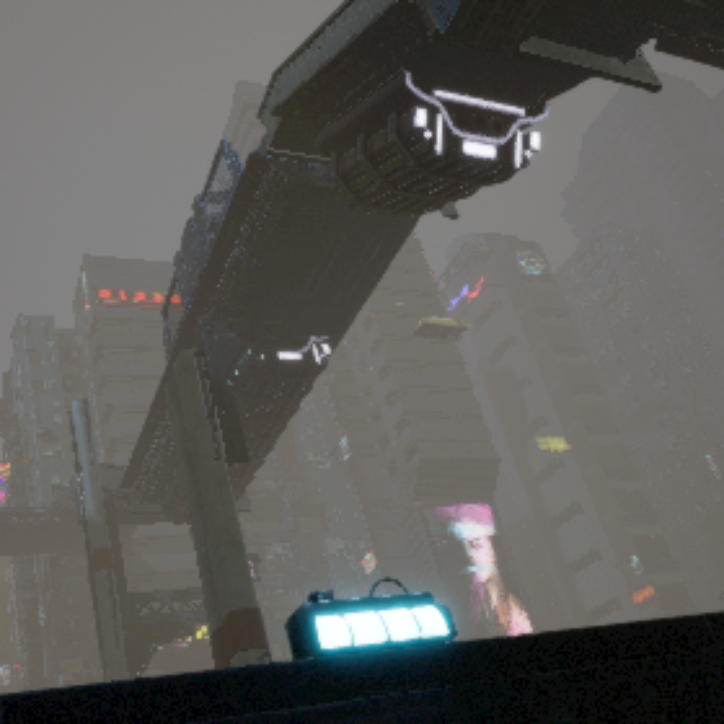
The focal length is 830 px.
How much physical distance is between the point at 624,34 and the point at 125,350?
58793 mm

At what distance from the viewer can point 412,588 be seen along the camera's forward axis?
74283 millimetres

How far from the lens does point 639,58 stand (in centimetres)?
1940

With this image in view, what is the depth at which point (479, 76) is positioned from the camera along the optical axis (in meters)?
19.4

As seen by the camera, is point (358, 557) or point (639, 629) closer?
point (639, 629)

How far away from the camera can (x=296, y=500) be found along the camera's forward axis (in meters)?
72.3

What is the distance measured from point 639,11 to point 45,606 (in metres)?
54.3

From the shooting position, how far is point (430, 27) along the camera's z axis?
54.0 feet

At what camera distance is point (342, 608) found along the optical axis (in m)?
5.86

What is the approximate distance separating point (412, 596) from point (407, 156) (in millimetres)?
14102

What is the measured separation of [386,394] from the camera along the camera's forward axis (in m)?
81.3

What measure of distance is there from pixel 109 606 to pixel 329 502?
4087 centimetres

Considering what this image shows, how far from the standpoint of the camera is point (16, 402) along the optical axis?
70815 mm

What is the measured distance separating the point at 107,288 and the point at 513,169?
60.1 m

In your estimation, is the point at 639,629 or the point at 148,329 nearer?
the point at 639,629

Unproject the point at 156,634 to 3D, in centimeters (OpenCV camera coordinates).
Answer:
(-924, 1226, 3478)

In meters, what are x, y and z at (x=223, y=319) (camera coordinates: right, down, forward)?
(-4.37, -1.10, 26.05)

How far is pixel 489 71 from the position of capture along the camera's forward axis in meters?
19.1

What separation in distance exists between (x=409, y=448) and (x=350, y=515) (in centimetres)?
870

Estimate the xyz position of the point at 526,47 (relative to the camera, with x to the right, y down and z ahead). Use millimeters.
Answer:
(2968, -5637, 17425)
